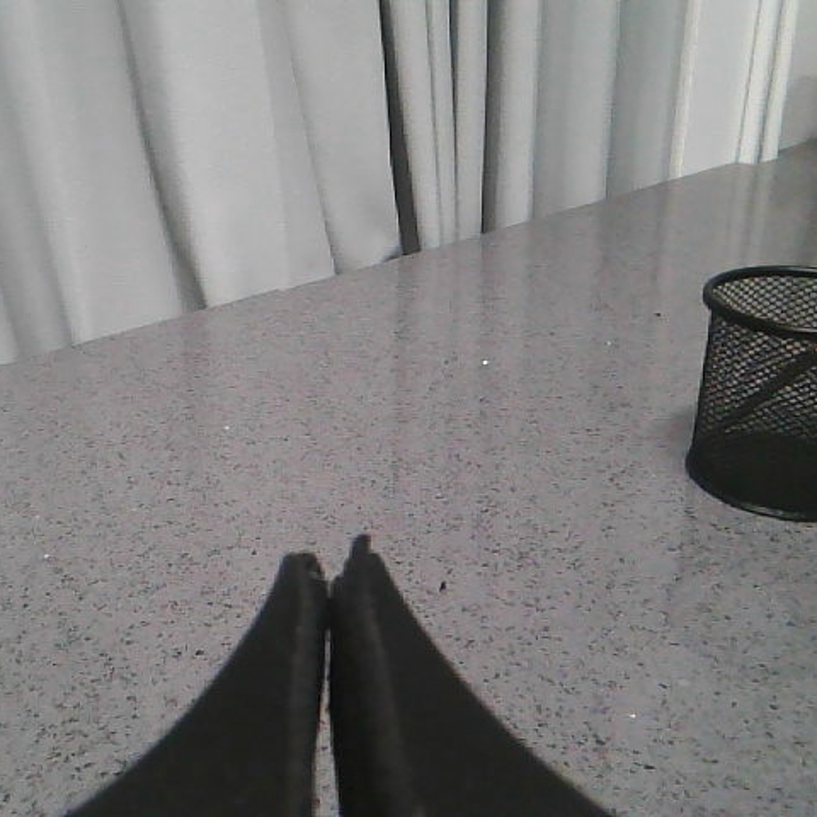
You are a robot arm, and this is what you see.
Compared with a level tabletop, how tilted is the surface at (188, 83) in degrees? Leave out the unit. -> 89
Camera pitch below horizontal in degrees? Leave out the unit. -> 28
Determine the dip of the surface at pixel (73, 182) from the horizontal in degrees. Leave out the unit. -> 89
